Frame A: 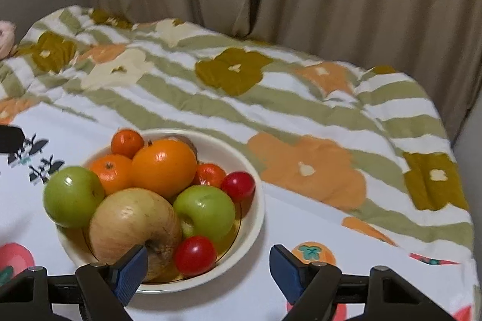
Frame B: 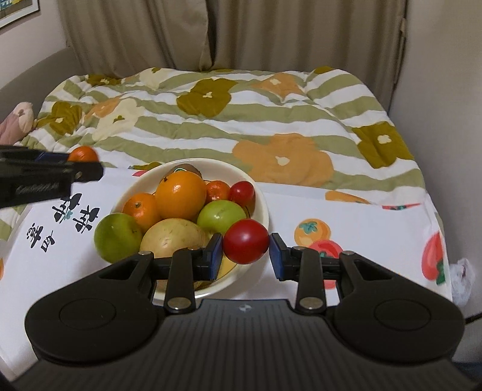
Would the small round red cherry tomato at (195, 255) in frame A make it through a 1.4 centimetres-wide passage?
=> no
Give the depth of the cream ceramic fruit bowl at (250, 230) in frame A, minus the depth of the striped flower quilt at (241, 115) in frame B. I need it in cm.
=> -49.3 centimetres
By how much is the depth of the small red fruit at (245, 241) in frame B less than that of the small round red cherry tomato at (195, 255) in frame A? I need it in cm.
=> 7.7 centimetres
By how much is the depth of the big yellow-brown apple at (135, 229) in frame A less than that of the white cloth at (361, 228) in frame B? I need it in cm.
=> 7.1 centimetres
